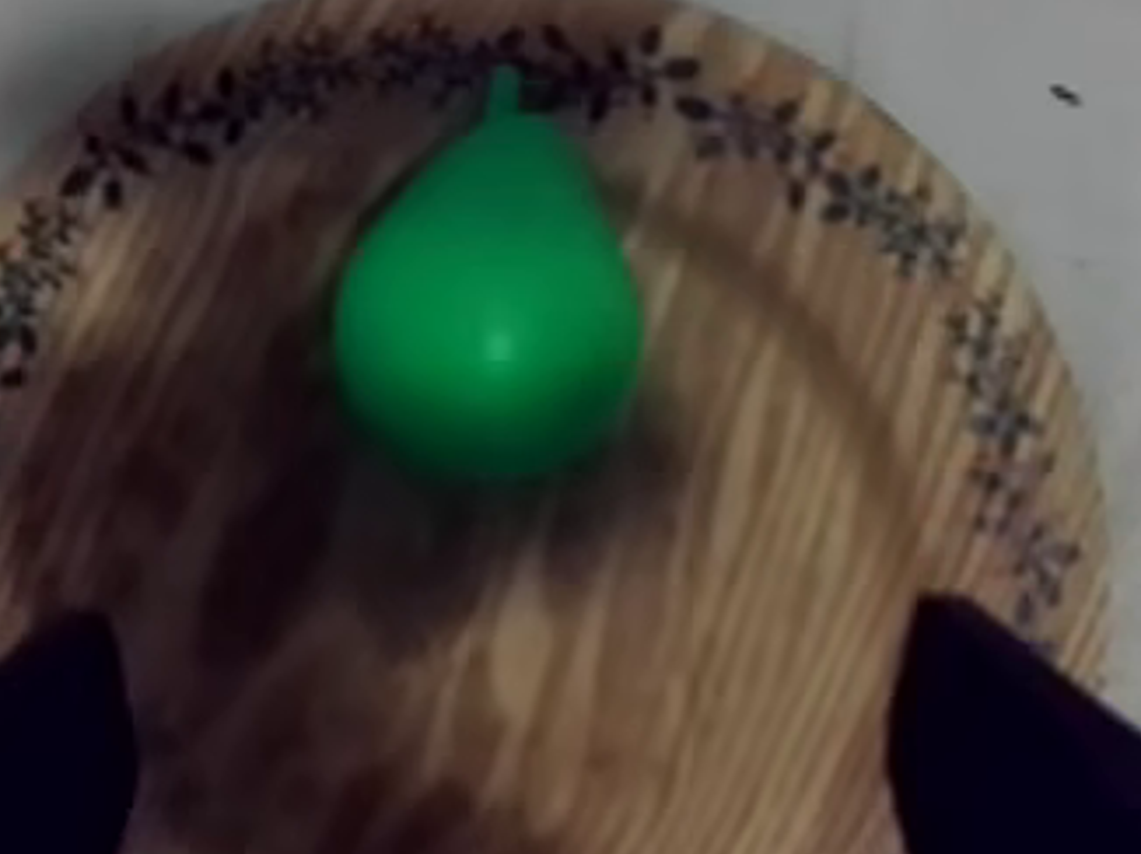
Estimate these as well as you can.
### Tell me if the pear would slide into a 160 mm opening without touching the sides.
Yes.

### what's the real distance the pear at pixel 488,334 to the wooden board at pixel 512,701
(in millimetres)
Approx. 104 mm.

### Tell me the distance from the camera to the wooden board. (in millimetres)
Approx. 318 mm.

